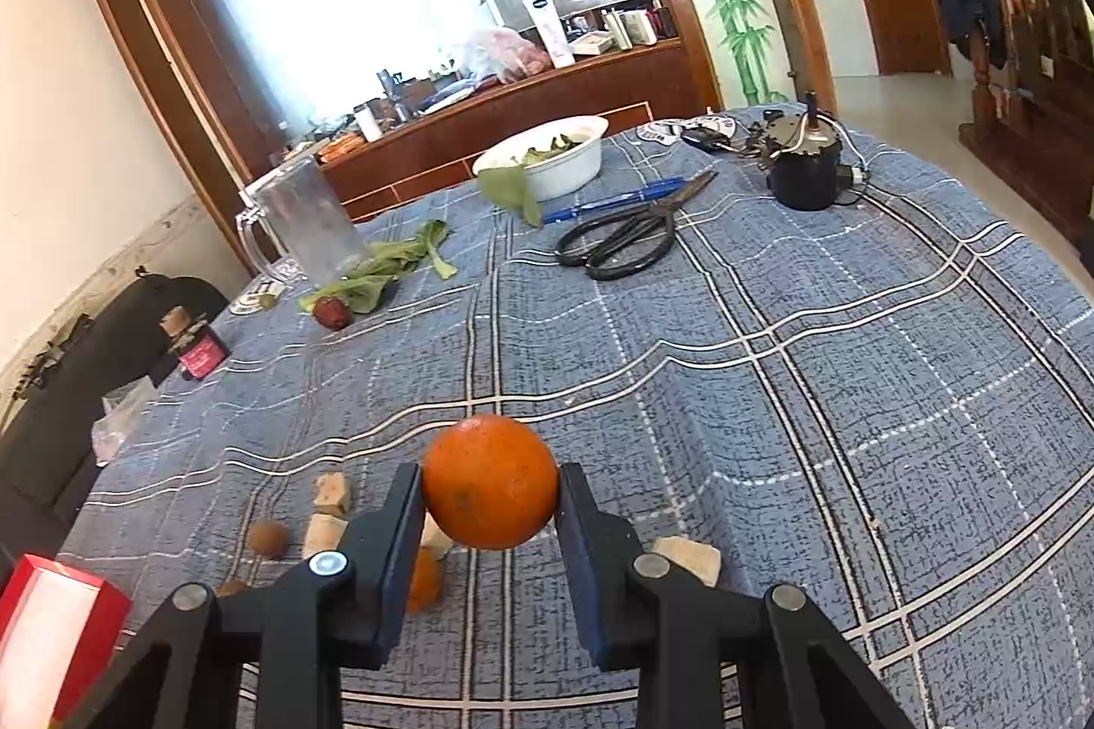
To fit around the orange at pixel x=489, y=475, the fingers should spread 0.033 m.
The depth at the orange at pixel x=489, y=475 is 0.105 m.
